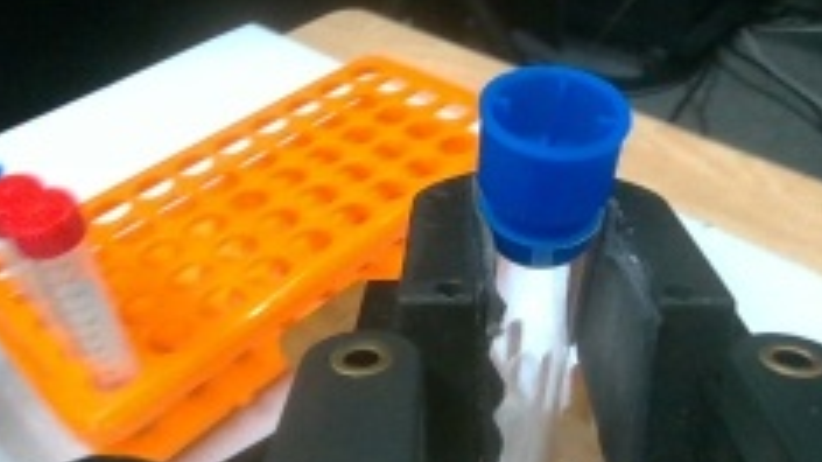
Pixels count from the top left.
If x increases rightward in the image, is the image x of the blue-capped tube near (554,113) minus the image x of the red cap near (47,229) negative or positive? Format: JSON Answer: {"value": "positive"}
After turning this image a quarter turn counterclockwise, is the blue-capped tube below or above the red cap near (47,229)? Format: JSON Answer: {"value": "above"}
Would a camera move just long enough to touch the red cap near (47,229) be too short to touch the blue-capped tube? Format: JSON Answer: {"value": "no"}
